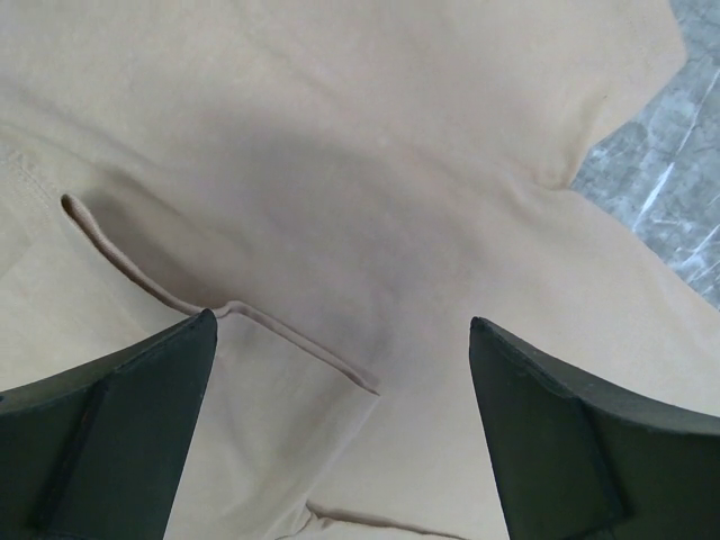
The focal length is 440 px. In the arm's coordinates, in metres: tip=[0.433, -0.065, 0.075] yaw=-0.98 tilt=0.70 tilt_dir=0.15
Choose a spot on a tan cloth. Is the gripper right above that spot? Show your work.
Tan cloth: at (333, 165)
Spot straight below the gripper: (301, 278)
Error right in the picture ≈ 0.015 m
Error up in the picture ≈ 0.050 m
Picture right, in the arm's axes = (cos(yaw), sin(yaw)) = (cos(-0.98), sin(-0.98)) = (0.557, -0.830)
Picture up, in the arm's axes = (-sin(yaw), cos(yaw)) = (0.830, 0.557)
Move = error right × picture right + error up × picture up = 0.015 × (0.557, -0.830) + 0.050 × (0.830, 0.557) = (0.050, 0.015) m
Target = tip + move = (0.433, -0.065) + (0.050, 0.015) = (0.483, -0.050) m
Distance to move = √(0.050² + 0.015²) = 0.052 m
Lined up (within 0.02 m)? 0.052 ≥ 0.02, so no
